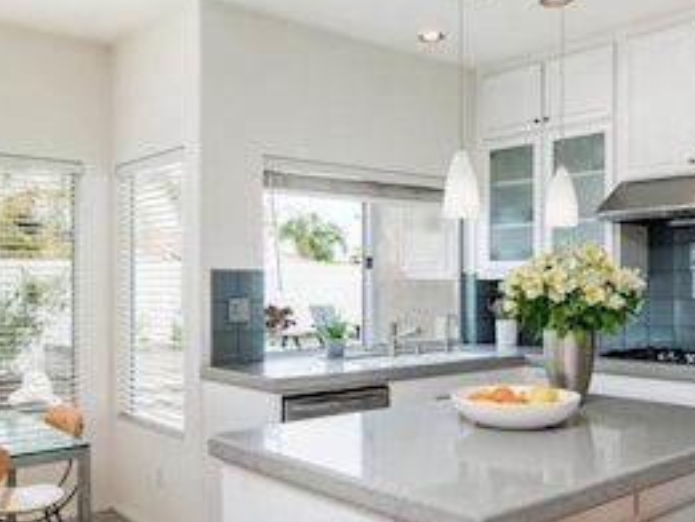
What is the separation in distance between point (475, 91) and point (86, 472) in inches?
135

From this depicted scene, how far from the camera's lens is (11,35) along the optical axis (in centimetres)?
435

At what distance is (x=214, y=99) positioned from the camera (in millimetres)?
3873

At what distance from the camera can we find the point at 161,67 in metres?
4.18

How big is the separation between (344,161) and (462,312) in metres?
1.39

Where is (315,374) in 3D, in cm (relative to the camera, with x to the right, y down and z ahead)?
(-14, 53, 350)

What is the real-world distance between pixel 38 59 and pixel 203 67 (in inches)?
46.9

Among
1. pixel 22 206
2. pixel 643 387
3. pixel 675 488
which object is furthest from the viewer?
pixel 22 206

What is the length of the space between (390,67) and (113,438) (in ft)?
9.09

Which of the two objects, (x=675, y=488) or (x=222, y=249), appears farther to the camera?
(x=222, y=249)

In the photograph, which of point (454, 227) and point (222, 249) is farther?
point (454, 227)

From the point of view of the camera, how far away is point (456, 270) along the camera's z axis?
5091 mm

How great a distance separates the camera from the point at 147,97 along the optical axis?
4.30 m

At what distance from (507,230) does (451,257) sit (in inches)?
17.0

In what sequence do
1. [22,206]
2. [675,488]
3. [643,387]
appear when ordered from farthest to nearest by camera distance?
[22,206] → [643,387] → [675,488]

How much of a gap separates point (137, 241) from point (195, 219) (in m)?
0.82

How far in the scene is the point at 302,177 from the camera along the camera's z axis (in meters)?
4.32

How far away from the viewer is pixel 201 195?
3.80 metres

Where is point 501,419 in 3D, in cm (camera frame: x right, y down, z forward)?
(44, 45, 208)

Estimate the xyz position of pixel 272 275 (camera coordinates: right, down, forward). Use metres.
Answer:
(-0.42, 0.10, 4.37)

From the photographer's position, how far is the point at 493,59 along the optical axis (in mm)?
4943

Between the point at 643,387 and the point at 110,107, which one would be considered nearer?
the point at 643,387

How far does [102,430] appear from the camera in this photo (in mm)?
4534
